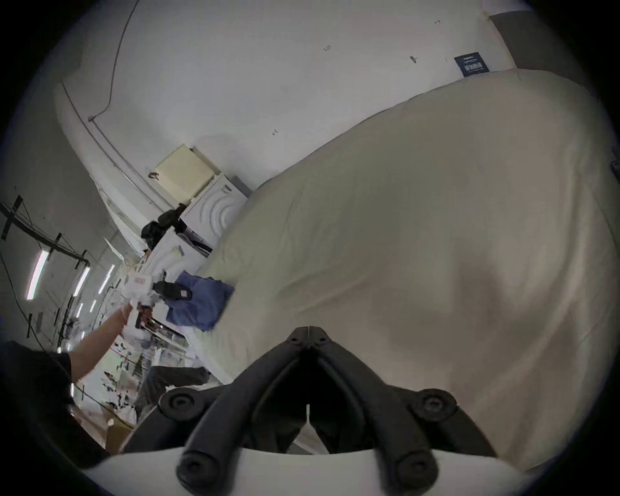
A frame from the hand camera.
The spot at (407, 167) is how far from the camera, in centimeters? about 28 centimeters
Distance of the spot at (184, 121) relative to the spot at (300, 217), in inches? about 65 inches
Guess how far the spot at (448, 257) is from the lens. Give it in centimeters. about 15 centimeters
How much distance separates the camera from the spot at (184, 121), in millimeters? about 1116 millimeters
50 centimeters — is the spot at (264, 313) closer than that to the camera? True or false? true
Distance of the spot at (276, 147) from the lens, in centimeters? about 117 centimeters
